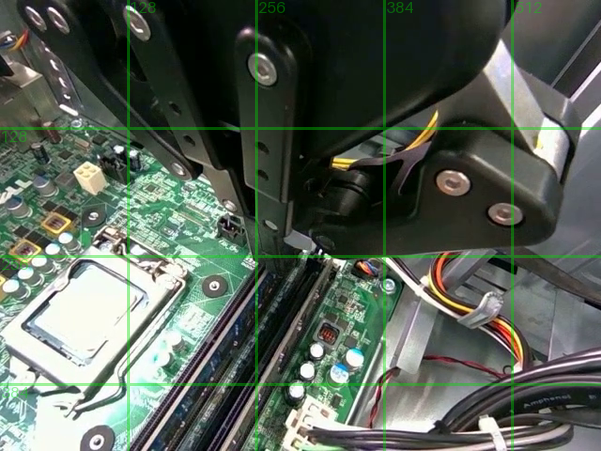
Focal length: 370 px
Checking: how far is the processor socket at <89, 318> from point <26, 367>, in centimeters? 2.8
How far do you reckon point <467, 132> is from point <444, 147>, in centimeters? 0.5
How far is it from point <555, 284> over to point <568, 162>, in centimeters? 6.2
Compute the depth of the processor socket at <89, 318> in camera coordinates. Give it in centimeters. 15.8
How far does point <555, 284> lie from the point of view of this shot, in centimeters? 12.3
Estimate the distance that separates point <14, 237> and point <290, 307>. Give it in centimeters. 14.0
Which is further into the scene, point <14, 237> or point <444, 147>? point <14, 237>
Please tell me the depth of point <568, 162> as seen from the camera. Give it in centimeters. 7.8
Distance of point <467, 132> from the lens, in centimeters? 7.1
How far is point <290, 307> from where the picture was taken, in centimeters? 16.8
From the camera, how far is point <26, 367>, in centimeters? 14.6
